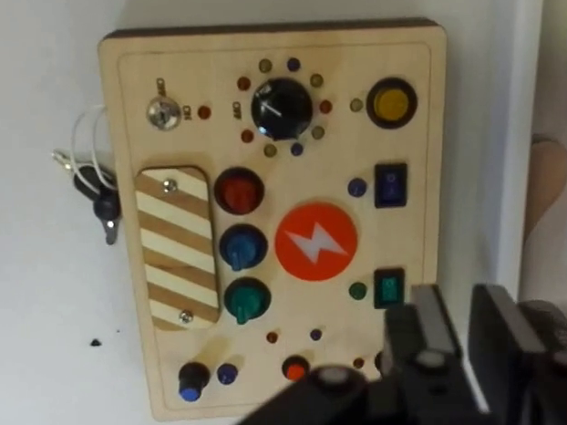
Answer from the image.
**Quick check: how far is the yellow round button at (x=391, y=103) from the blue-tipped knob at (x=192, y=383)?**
165 mm

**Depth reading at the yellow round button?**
297 mm

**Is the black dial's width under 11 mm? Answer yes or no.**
no

